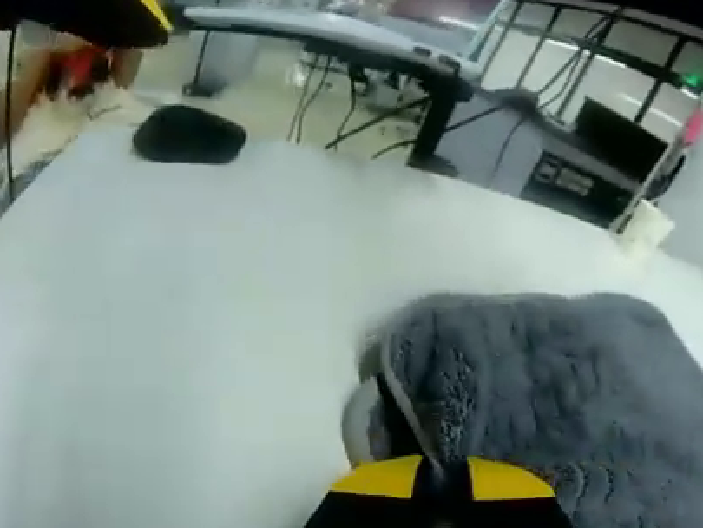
camera proximity the spot at 528,322 vs the spot at 469,367 = spot at 469,367
the spot at 665,398 distance from lens (millimeters) = 175
depth at the spot at 677,455 (millimeters) = 133
the spot at 481,475 camera distance (millimeters) = 83
distance from camera to the spot at 479,351 (millimeters) = 167
3D dist the spot at 481,475 to the spot at 665,398 (millimeters) = 208
distance the spot at 469,367 to the spot at 528,322 (millimeters) = 66
the spot at 686,138 depth (from camera) (millimeters) = 1486
